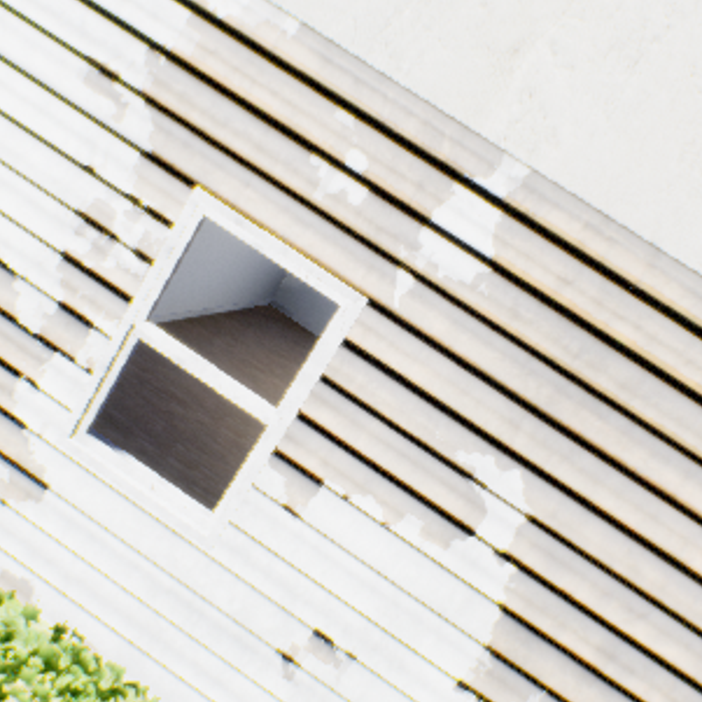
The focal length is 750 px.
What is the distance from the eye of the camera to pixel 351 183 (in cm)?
362

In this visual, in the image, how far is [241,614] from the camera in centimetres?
401

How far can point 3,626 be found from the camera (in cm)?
407

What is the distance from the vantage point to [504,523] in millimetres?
3650

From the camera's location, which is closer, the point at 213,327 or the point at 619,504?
the point at 619,504

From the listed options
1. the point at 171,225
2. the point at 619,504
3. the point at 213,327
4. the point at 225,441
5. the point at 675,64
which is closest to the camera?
the point at 675,64

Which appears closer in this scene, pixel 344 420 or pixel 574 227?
pixel 574 227

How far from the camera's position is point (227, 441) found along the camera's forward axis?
25.4ft

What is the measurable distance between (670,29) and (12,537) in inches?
167

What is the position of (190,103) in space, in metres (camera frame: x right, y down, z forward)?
(-0.79, -1.22, 3.75)

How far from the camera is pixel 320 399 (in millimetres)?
3778

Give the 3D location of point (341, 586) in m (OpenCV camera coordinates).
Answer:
(-0.04, 1.23, 3.87)

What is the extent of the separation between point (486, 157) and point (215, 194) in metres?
1.34

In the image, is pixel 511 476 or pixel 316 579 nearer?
pixel 511 476

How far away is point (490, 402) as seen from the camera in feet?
11.8

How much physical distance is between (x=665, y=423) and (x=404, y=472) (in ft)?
4.16

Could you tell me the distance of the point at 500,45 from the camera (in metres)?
3.40

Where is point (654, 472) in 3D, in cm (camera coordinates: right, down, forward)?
(144, 58, 347)

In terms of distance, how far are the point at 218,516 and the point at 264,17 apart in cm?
253

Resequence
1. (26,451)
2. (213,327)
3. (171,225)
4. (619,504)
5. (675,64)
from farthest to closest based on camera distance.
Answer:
(213,327)
(26,451)
(171,225)
(619,504)
(675,64)

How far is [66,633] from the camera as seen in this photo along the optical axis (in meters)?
4.24

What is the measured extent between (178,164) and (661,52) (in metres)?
2.32

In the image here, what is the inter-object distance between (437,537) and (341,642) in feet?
2.58
